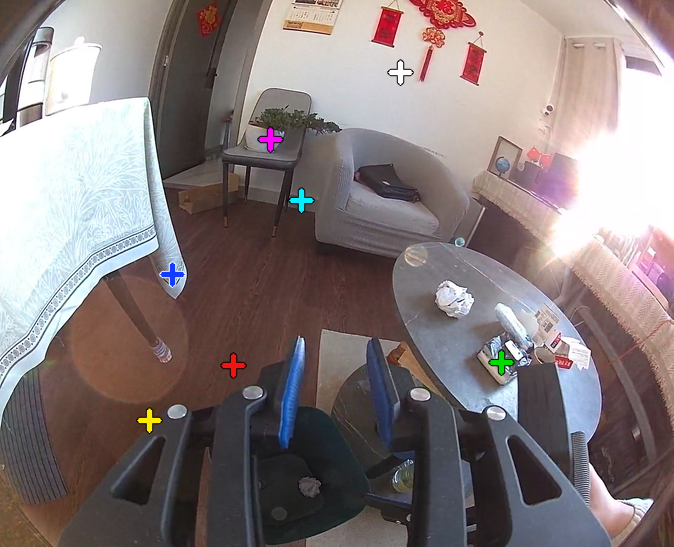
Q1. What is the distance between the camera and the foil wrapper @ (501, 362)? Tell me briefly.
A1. About 24.0 cm from the camera.

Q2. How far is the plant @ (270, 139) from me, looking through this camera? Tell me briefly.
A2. Around 122.0 cm.

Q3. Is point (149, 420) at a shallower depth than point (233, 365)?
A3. Yes

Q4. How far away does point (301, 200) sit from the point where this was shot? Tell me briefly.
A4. 176.1 cm, roughly.

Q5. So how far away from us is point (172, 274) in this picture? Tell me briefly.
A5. Depth: 48.9 cm.

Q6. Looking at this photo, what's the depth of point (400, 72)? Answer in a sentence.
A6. Point (400, 72) sits about 122.0 cm away.

